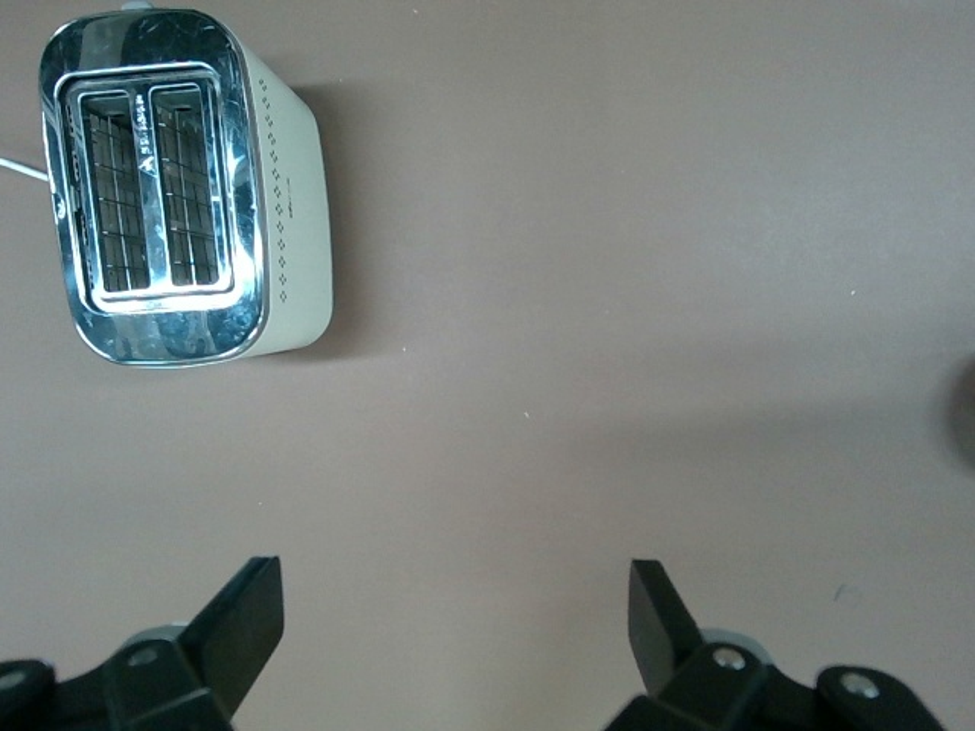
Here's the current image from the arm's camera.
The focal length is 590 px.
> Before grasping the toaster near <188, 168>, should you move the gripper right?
Nope
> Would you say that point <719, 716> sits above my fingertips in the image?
Nope
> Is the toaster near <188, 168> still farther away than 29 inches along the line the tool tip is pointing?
Nope
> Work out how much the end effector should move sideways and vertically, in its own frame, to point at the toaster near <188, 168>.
Left by 8.7 inches, up by 7.5 inches
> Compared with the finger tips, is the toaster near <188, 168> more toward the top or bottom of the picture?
Top
